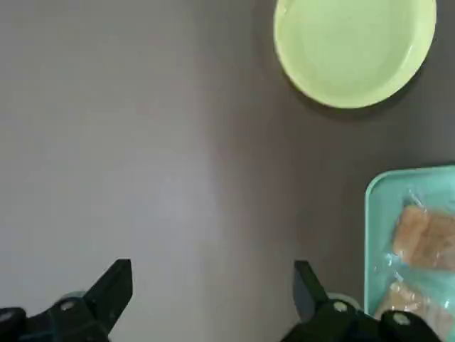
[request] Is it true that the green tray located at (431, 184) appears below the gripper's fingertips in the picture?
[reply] no
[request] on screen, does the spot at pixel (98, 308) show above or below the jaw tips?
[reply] below
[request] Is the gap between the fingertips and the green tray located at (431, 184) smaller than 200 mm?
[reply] no
